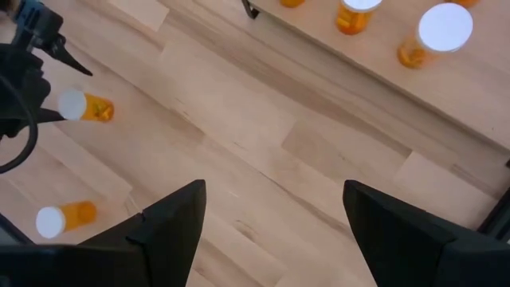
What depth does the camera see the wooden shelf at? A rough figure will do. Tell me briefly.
From the viewpoint of this photo, the wooden shelf is 29 cm away.
